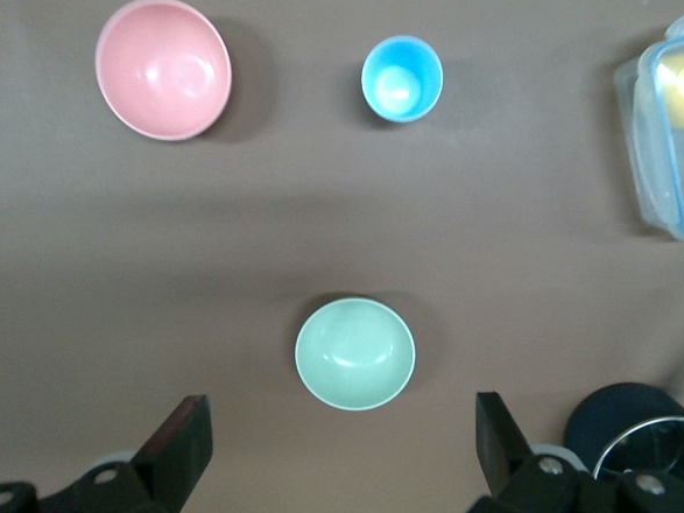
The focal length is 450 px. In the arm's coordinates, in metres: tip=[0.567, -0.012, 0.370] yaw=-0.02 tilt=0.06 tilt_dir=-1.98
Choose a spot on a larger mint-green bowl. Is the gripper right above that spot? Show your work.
Larger mint-green bowl: at (354, 352)
Where the gripper would land: (369, 230)
Gap right in the picture ~ -0.020 m
Gap up in the picture ~ -0.152 m
Picture right, in the arm's axes = (cos(yaw), sin(yaw)) = (cos(-0.02), sin(-0.02)) = (1.000, -0.020)
Picture up, in the arm's axes = (-sin(yaw), cos(yaw)) = (0.020, 1.000)
Move = gap right * picture right + gap up * picture up = -0.020 * (1.000, -0.020) + (-0.152) * (0.020, 1.000) = (-0.023, -0.152) m
Target = tip + move = (0.567, -0.012) + (-0.023, -0.152) = (0.544, -0.164) m
Length of the move = sqrt((-0.023)**2 + (-0.152)**2) = 0.154 m
Lined up (within 0.02 m)? 0.154 >= 0.02, so no
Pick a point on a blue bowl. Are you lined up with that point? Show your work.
Blue bowl: at (401, 72)
Where the gripper would land: (369, 230)
Gap right in the picture ~ 0.036 m
Gap up in the picture ~ 0.176 m
Picture right, in the arm's axes = (cos(yaw), sin(yaw)) = (cos(-0.02), sin(-0.02)) = (1.000, -0.020)
Picture up, in the arm's axes = (-sin(yaw), cos(yaw)) = (0.020, 1.000)
Move = gap right * picture right + gap up * picture up = 0.036 * (1.000, -0.020) + 0.176 * (0.020, 1.000) = (0.040, 0.175) m
Target = tip + move = (0.567, -0.012) + (0.040, 0.175) = (0.607, 0.163) m
Length of the move = sqrt(0.040**2 + 0.175**2) = 0.180 m
Lined up (within 0.02 m)? 0.180 >= 0.02, so no
